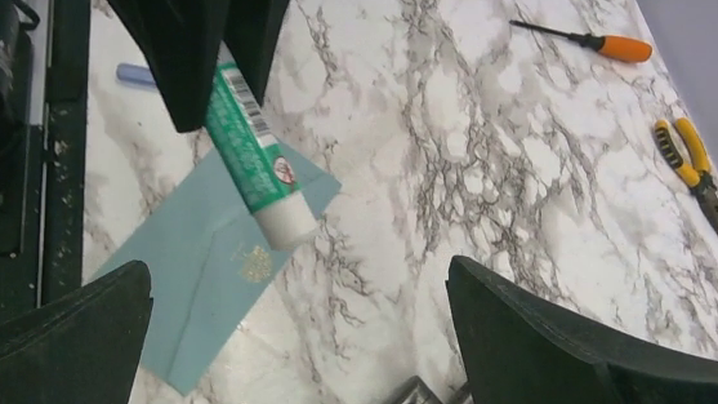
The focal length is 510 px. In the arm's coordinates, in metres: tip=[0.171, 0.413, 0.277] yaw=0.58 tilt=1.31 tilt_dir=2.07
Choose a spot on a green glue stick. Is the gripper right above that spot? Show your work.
Green glue stick: at (261, 173)
Going straight down, the gripper lands at: (214, 370)
Offset right in the image ~ -0.012 m, ignoring height (the point only appears right of the landing spot because of the viewpoint)
Offset up in the image ~ 0.031 m
Image right, in the arm's axes = (cos(yaw), sin(yaw)) = (cos(0.58), sin(0.58)) = (0.836, 0.548)
Image up, in the arm's axes = (-sin(yaw), cos(yaw)) = (-0.548, 0.836)
Move = offset right * image right + offset up * image up = -0.012 * (0.836, 0.548) + 0.031 * (-0.548, 0.836) = (-0.027, 0.019) m
New position = tip + move = (0.171, 0.413) + (-0.027, 0.019) = (0.144, 0.432) m
Distance to move = sqrt((-0.027)**2 + 0.019**2) = 0.033 m
Lined up (within 0.02 m)? 0.033 >= 0.02, so no
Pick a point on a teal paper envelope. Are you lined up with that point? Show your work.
Teal paper envelope: at (209, 258)
Going straight down, the gripper lands at: (214, 370)
Offset right in the image ~ -0.010 m
Offset up in the image ~ 0.087 m
Image right, in the arm's axes = (cos(yaw), sin(yaw)) = (cos(0.58), sin(0.58)) = (0.836, 0.548)
Image up, in the arm's axes = (-sin(yaw), cos(yaw)) = (-0.548, 0.836)
Move = offset right * image right + offset up * image up = -0.010 * (0.836, 0.548) + 0.087 * (-0.548, 0.836) = (-0.056, 0.067) m
New position = tip + move = (0.171, 0.413) + (-0.056, 0.067) = (0.115, 0.480) m
Distance to move = sqrt((-0.056)**2 + 0.067**2) = 0.087 m
Lined up (within 0.02 m)? 0.087 >= 0.02, so no
